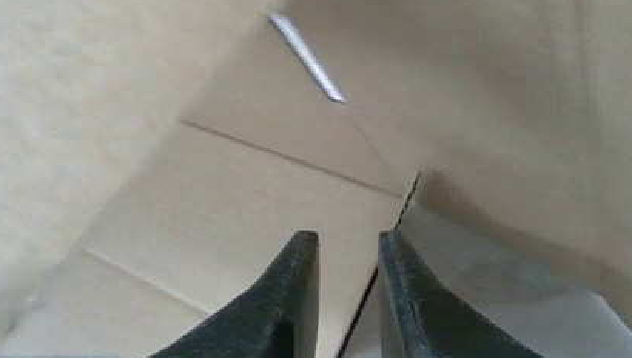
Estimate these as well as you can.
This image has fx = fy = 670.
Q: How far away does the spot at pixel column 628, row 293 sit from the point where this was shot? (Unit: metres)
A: 0.173 m
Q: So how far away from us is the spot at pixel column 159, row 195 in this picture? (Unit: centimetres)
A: 25.3 cm
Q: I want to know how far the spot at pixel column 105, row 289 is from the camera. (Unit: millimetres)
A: 248 mm
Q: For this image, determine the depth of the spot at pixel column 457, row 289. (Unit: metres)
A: 0.196 m
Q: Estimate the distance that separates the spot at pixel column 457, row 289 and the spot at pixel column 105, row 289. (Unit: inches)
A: 5.1 in
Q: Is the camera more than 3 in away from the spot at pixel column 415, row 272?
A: Yes
